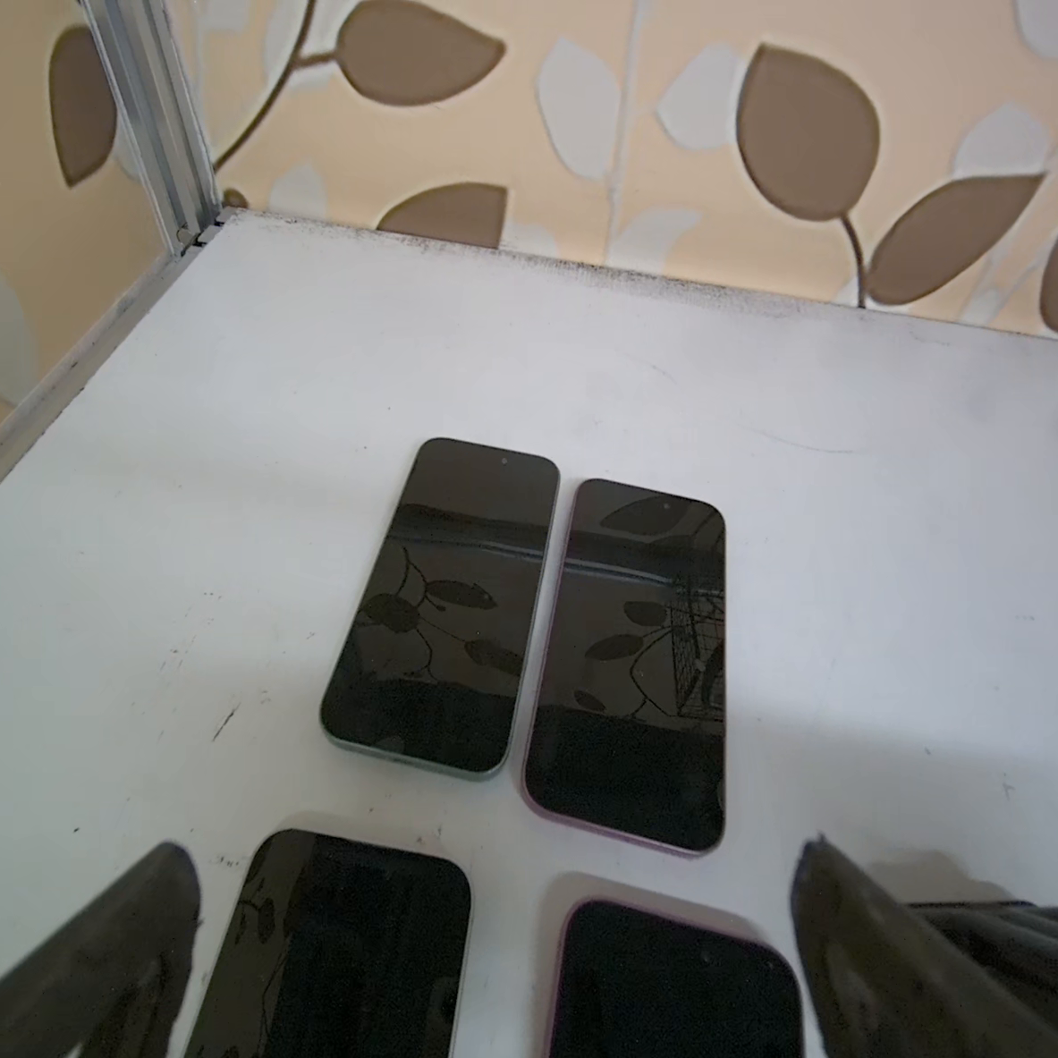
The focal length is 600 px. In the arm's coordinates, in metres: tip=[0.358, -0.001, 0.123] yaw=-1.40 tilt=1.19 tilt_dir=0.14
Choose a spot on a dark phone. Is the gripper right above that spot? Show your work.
Dark phone: at (342, 952)
Going straight down, the gripper lands at: (463, 975)
Offset right in the image: about -0.036 m
Offset up in the image: about 0.004 m
Image right, in the arm's axes = (cos(yaw), sin(yaw)) = (cos(-1.40), sin(-1.40)) = (0.170, -0.985)
Image up, in the arm's axes = (-sin(yaw), cos(yaw)) = (0.985, 0.170)
Move = offset right * image right + offset up * image up = -0.036 * (0.170, -0.985) + 0.004 * (0.985, 0.170) = (-0.002, 0.036) m
Target = tip + move = (0.358, -0.001) + (-0.002, 0.036) = (0.356, 0.035) m
Distance to move = sqrt((-0.002)^2 + 0.036^2) = 0.036 m
Lined up (within 0.02 m)? 0.036 >= 0.02, so no
